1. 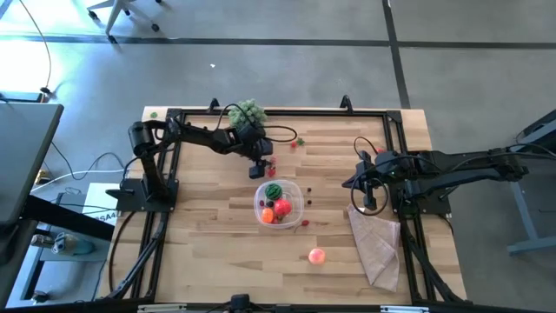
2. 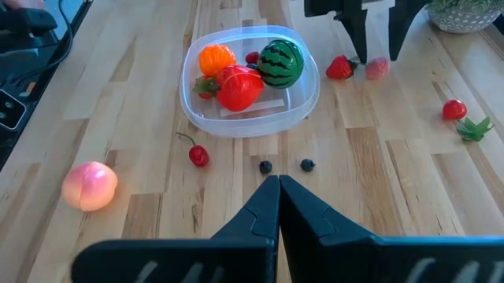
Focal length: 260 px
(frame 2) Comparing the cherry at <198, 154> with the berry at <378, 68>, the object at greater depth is the berry.
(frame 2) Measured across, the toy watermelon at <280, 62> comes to 5.6 centimetres.
